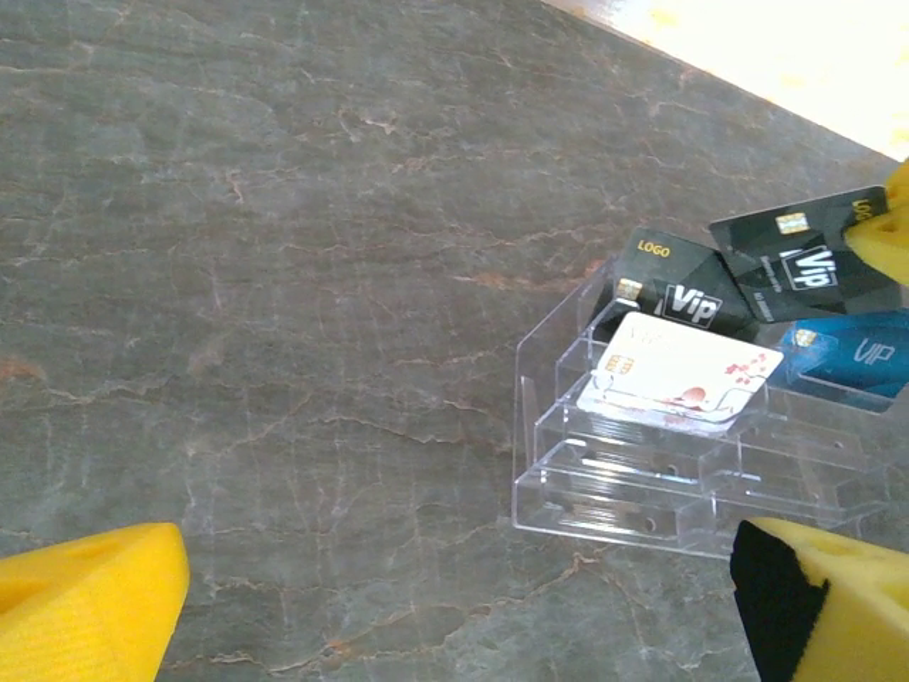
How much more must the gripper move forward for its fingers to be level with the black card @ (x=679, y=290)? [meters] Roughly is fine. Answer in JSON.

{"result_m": 0.17}

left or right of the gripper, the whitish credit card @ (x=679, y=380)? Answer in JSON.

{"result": "right"}

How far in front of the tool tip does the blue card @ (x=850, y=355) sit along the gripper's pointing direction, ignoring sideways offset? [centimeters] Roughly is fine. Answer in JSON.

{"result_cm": 18}

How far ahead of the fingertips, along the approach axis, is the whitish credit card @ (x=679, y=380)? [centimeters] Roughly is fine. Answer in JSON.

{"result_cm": 16}

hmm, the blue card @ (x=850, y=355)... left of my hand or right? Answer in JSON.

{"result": "right"}

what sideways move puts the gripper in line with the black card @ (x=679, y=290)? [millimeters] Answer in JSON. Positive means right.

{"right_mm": 100}

